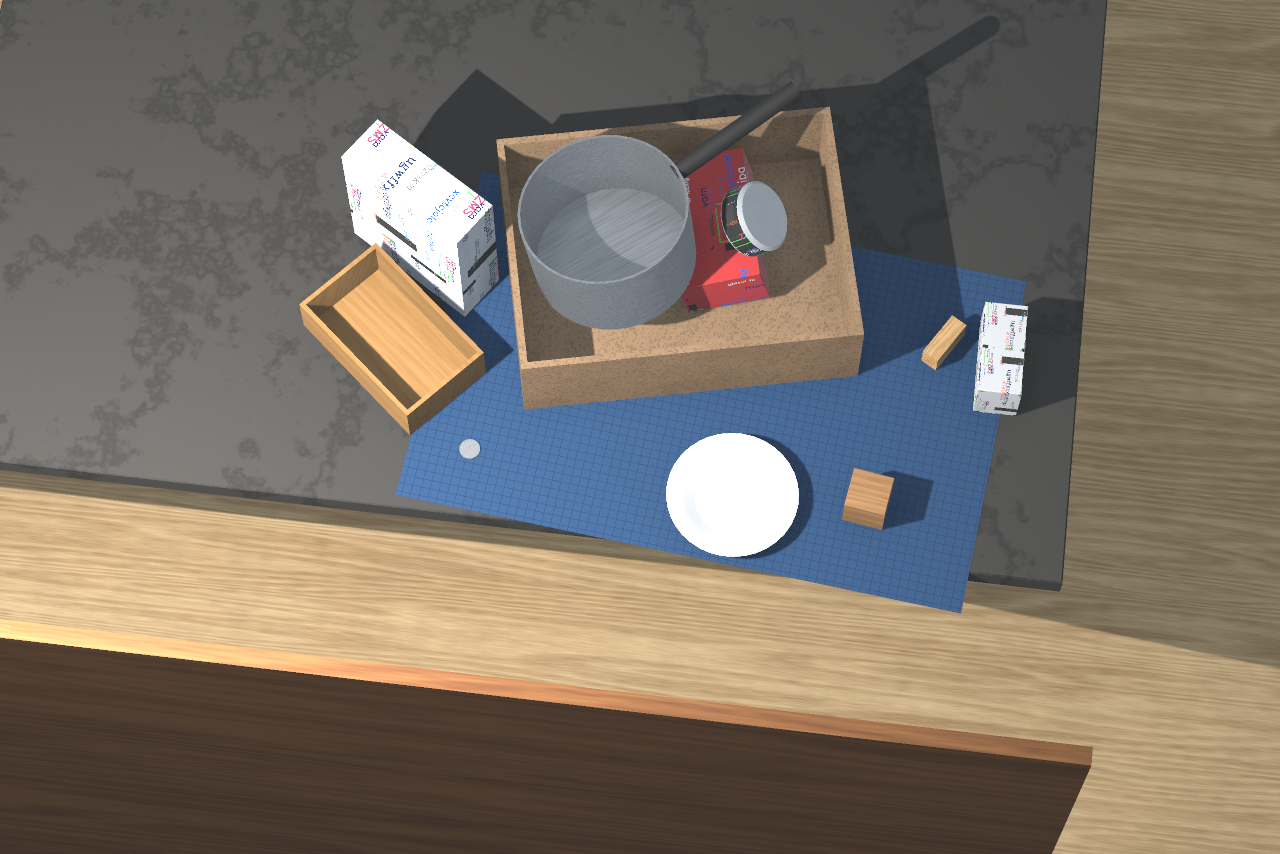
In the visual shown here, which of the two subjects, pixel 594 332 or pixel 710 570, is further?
pixel 710 570

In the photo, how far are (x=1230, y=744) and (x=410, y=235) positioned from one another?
1.368m

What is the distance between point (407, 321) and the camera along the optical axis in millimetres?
3978

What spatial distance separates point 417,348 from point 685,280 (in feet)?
1.107

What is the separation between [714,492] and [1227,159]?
1263 mm

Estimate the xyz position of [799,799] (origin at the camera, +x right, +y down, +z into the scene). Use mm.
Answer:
(175, 409, 3642)

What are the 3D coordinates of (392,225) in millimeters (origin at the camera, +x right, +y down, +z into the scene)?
(-292, -237, 3904)

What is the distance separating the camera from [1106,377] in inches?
183.32

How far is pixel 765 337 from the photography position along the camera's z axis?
397.1cm

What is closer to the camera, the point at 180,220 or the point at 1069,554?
the point at 180,220

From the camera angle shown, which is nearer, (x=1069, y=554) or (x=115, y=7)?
(x=115, y=7)

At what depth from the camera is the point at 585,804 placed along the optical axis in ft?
12.347

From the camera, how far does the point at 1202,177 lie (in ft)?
15.673

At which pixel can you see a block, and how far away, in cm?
(943,342), 394.1 cm

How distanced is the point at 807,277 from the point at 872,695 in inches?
28.73

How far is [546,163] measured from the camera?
387.6 cm

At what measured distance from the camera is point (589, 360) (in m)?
3.831

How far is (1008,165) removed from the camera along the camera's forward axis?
13.334 ft

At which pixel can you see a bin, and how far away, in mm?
(393, 338), 3969 mm
